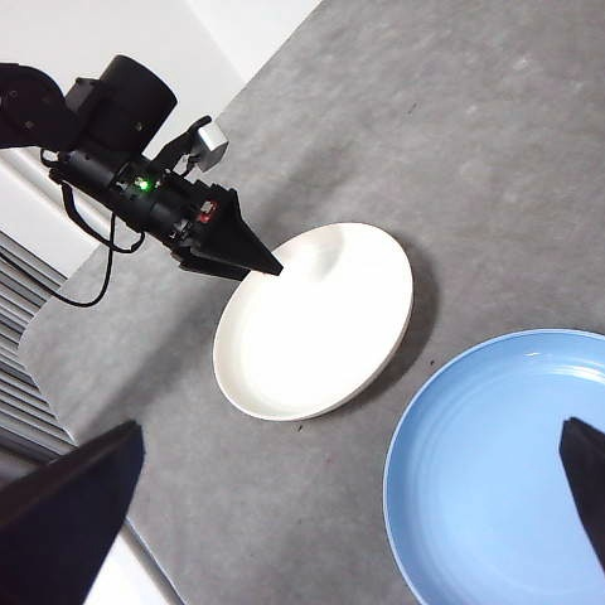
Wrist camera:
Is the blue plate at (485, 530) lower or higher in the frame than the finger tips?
Lower.

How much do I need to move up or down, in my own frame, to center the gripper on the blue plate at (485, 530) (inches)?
7.3 inches down.

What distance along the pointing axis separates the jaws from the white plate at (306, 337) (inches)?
14.1 inches.

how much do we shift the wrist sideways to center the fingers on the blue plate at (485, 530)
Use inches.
3.2 inches right.

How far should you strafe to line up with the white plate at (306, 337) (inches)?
1.6 inches left.

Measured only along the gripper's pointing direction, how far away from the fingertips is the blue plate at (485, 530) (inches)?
6.8 inches.

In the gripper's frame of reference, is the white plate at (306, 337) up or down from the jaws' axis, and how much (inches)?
5.6 inches down.

